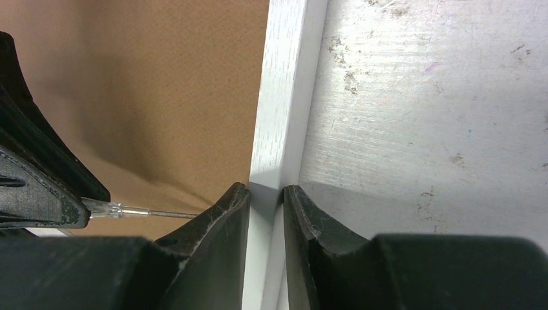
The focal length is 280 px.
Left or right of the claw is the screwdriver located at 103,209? Left
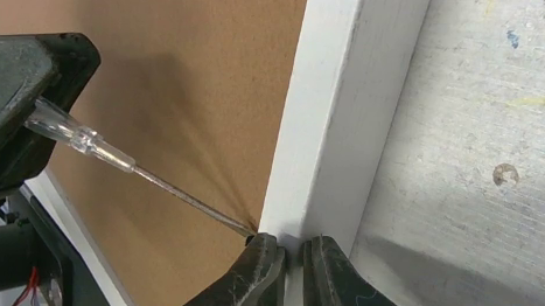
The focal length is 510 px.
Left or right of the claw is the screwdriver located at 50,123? Left
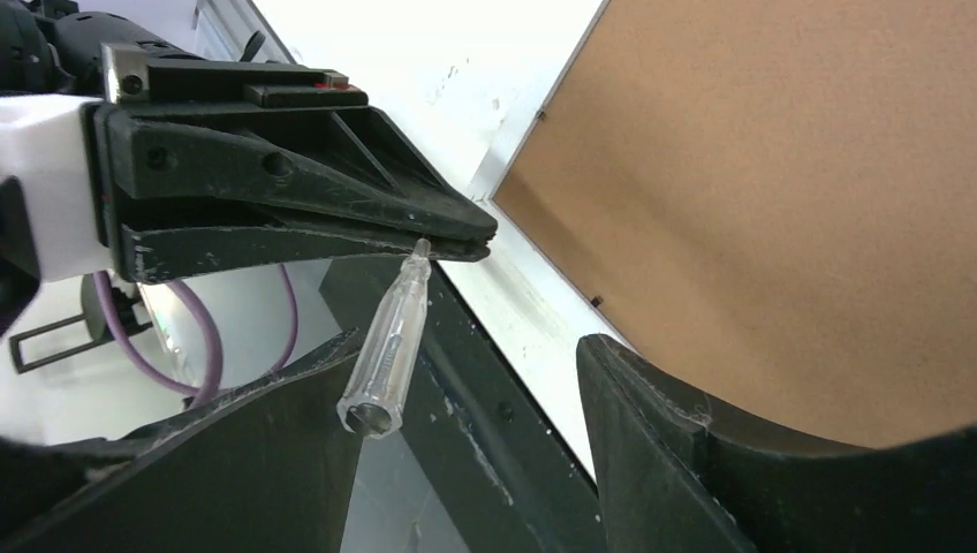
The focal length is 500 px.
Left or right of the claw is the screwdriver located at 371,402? Left
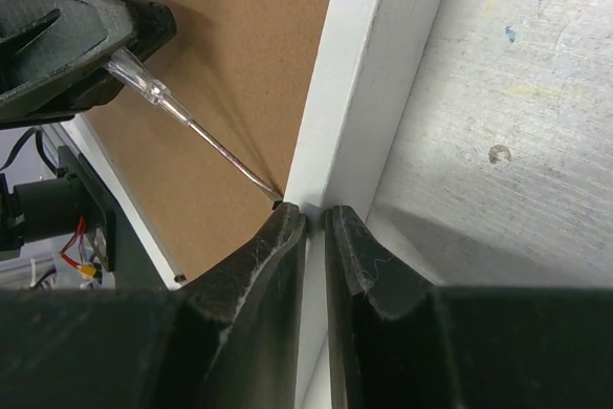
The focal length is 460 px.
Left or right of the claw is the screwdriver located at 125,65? Left
